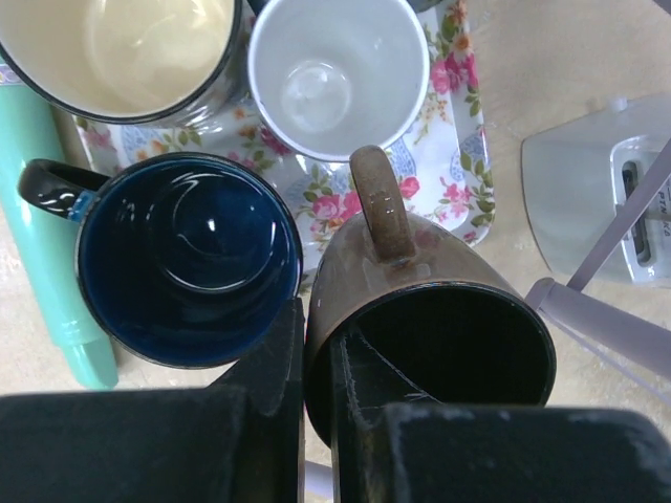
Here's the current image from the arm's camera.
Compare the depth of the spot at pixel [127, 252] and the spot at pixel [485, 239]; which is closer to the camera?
the spot at pixel [127, 252]

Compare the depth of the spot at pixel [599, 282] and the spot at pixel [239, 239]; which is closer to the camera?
the spot at pixel [239, 239]

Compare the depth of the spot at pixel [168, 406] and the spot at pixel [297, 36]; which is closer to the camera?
the spot at pixel [168, 406]

